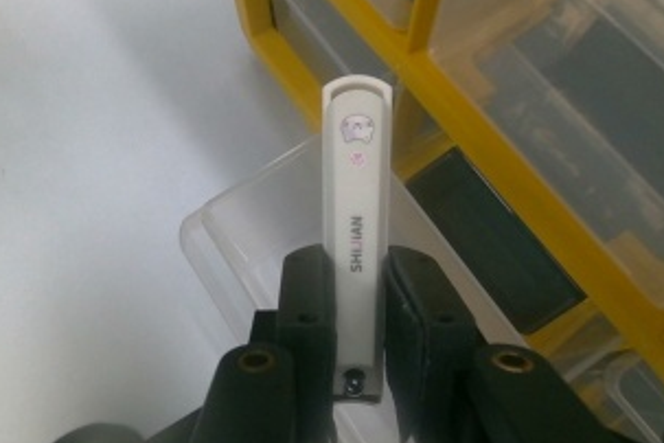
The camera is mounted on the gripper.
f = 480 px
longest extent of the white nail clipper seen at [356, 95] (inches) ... 2.3
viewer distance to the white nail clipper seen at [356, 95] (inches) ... 3.3
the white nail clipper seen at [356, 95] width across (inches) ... 0.4
